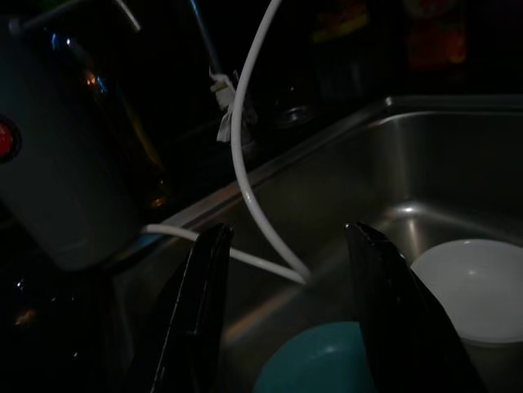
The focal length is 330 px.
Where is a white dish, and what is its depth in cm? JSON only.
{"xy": [475, 276], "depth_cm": 42.8}
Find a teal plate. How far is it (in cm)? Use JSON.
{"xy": [322, 360], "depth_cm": 40.7}
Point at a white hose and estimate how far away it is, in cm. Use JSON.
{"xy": [166, 229], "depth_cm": 40.4}
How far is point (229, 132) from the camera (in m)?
0.471
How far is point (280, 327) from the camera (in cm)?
46.3
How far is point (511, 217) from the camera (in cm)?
46.1
